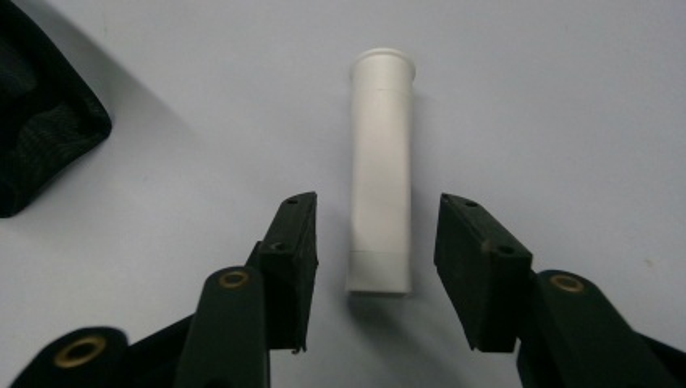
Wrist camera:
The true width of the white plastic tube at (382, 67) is 0.02 m.
